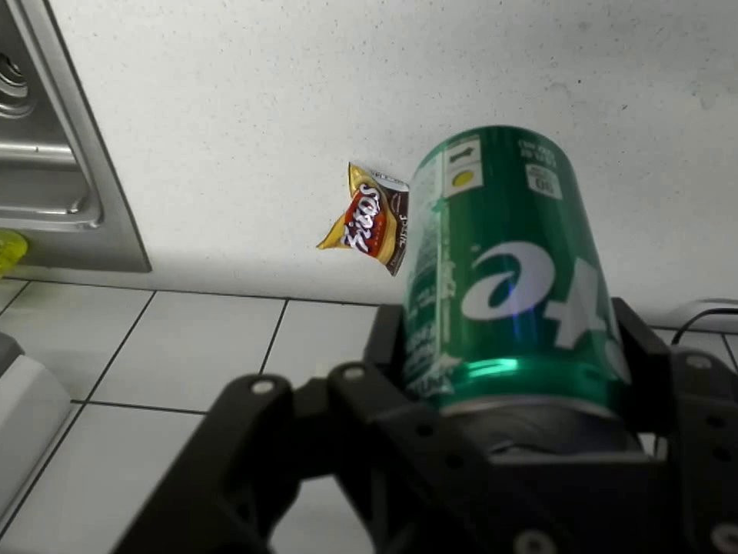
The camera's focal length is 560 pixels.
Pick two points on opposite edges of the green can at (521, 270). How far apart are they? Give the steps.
Real size ≈ 5.2 cm
Endpoints: (409, 268), (601, 272)
Apparent size = √((601 − 409)² + (272 − 268)²) = 192 px
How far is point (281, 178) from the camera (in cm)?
68.4
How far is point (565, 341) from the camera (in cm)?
12.6
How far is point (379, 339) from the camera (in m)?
0.146
